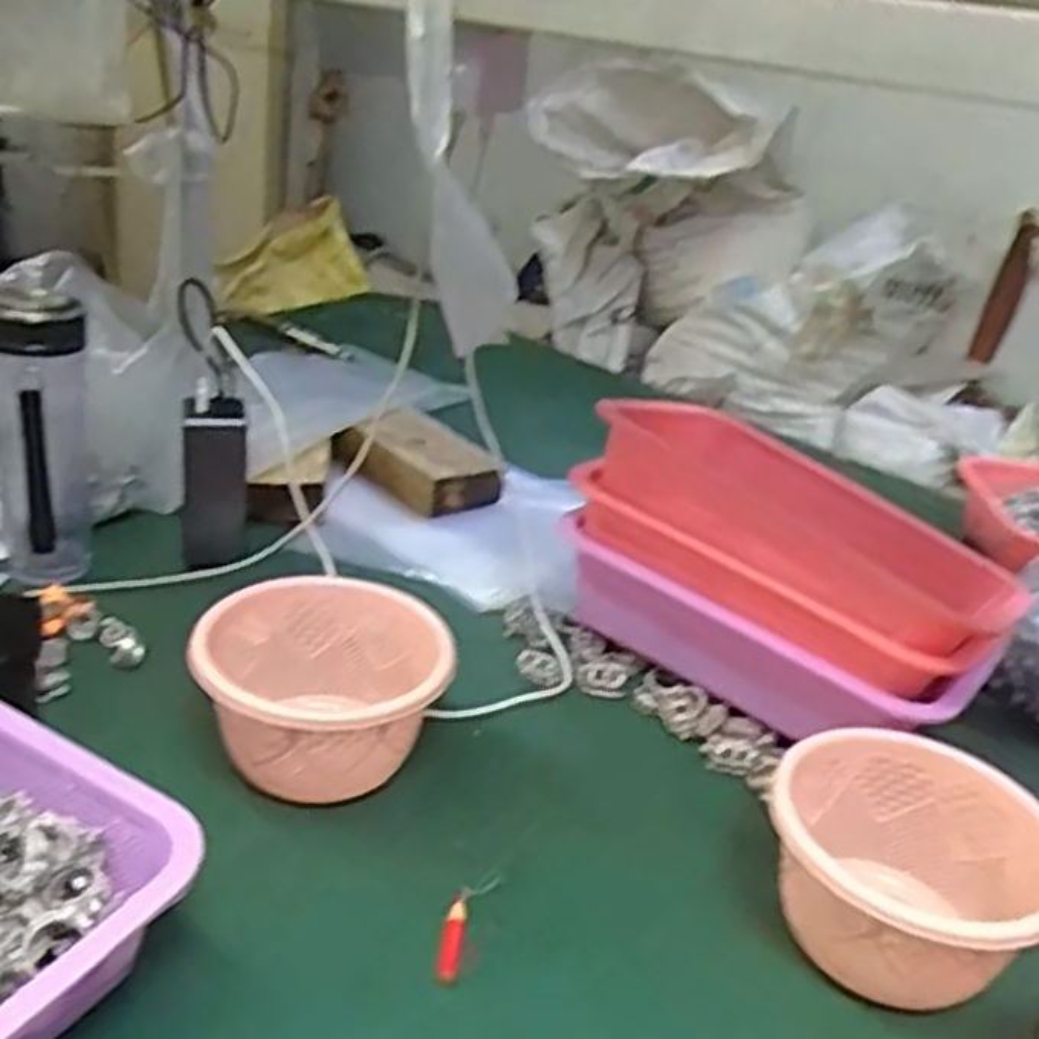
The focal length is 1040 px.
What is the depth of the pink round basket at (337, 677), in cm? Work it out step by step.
Endpoints: (187, 667), (457, 667)
True span ≈ 16.5 cm
Span in the image = 457 − 187 = 270 px
Depth = focal length × true span / span in the image = 1040 × 16.5 / 270 = 63.6 cm
